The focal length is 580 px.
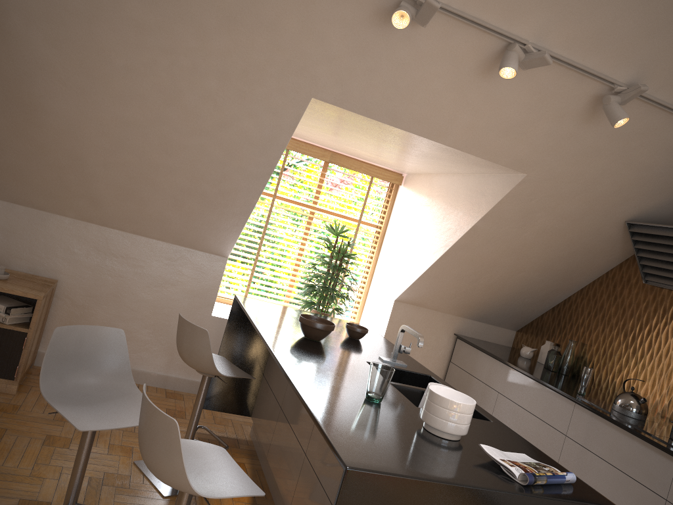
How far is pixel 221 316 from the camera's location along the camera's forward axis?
14.9ft

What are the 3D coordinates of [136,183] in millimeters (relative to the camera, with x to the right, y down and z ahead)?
(-1312, -292, 3817)

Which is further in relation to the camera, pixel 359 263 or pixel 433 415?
pixel 359 263

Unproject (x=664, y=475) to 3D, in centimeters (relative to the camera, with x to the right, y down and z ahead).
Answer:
(168, 127, 298)

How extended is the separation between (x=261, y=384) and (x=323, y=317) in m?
0.63

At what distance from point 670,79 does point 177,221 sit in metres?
3.16

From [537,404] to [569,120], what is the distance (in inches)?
76.1

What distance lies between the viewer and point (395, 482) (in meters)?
1.67

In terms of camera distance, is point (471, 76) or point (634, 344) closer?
point (471, 76)

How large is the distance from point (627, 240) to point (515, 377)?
127 cm

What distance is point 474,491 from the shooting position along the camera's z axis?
1747mm

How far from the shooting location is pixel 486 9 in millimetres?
2751

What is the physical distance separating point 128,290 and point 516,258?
290cm

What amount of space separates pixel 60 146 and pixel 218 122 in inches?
40.6

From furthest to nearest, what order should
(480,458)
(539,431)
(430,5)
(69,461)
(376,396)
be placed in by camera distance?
(539,431)
(69,461)
(430,5)
(376,396)
(480,458)

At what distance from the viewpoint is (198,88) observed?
3.18 m

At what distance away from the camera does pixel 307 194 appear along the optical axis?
5329 millimetres

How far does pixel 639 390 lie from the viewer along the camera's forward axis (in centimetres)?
395

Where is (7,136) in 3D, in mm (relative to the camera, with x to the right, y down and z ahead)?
(-1981, -550, 3508)

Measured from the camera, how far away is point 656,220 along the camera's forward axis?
3.98 metres

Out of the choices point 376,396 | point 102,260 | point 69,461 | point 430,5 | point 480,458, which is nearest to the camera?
point 480,458

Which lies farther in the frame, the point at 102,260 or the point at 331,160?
the point at 331,160

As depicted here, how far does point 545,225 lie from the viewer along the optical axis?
13.3ft
